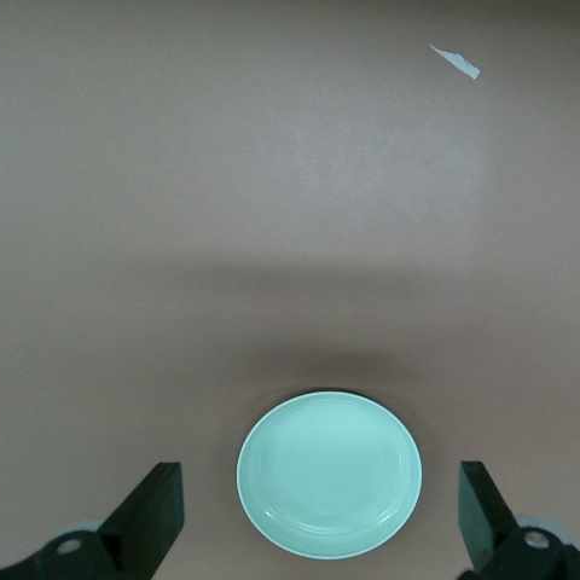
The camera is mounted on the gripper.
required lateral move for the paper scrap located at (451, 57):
right
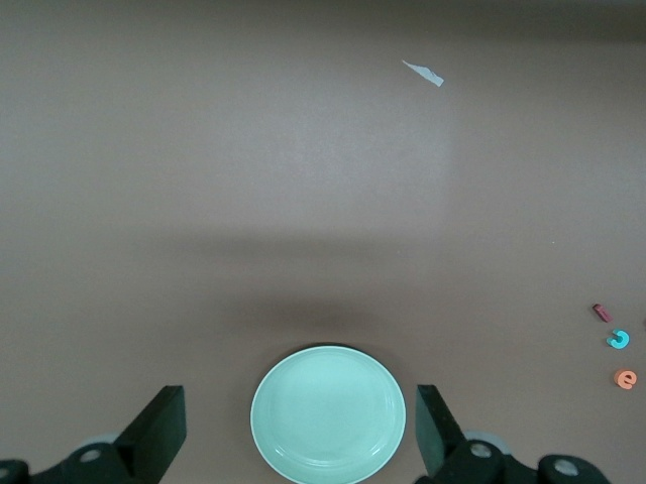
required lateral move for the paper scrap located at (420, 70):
right
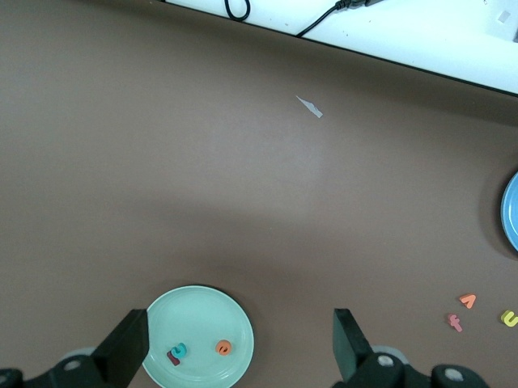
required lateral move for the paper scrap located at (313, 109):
right
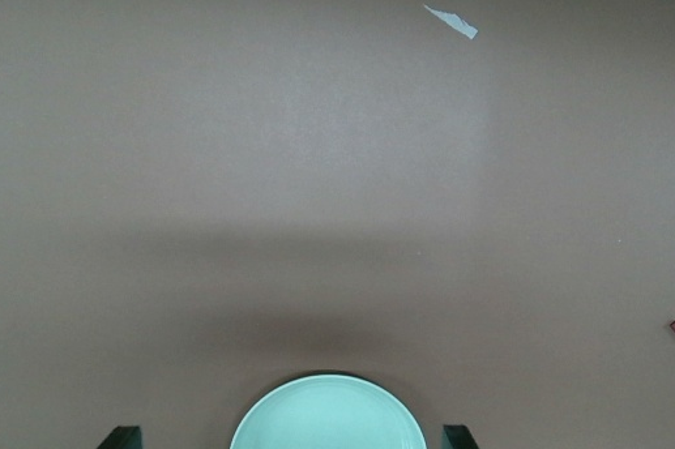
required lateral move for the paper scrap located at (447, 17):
right
